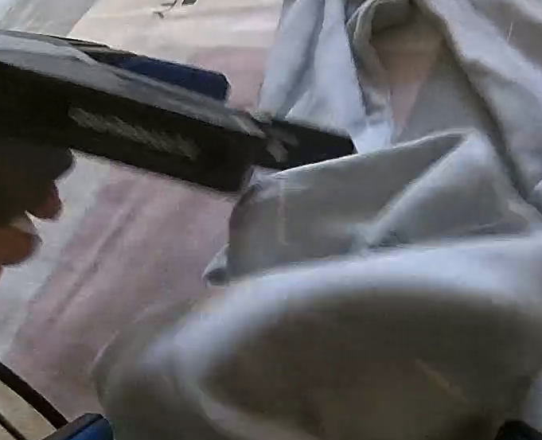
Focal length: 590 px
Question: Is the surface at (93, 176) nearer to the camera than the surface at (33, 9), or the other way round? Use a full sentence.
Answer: Of the surface at (33, 9) and the surface at (93, 176), the shallower in depth is the surface at (93, 176).

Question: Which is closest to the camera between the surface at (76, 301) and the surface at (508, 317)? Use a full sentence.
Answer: From the camera's viewpoint, the closer of the surface at (76, 301) and the surface at (508, 317) is the surface at (508, 317).

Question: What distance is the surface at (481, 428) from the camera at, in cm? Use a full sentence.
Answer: The distance from the camera to the surface at (481, 428) is 12.2 centimeters.

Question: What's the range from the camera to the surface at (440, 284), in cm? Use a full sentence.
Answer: In camera coordinates, the surface at (440, 284) has a depth of 11.6 centimeters.

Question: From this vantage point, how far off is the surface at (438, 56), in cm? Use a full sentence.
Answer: From the viewpoint of this photo, the surface at (438, 56) is 27.8 centimeters away.

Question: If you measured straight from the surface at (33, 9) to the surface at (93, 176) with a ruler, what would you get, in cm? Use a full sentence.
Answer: The distance of the surface at (33, 9) from the surface at (93, 176) is about 36.5 centimeters.

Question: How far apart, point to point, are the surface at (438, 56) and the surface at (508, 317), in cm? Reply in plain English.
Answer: Straight-line distance, the surface at (438, 56) to the surface at (508, 317): 19.4 centimeters.

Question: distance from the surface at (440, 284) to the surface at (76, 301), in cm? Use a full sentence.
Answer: The estimated distance from the surface at (76, 301) to the surface at (440, 284) is 23.8 centimeters.

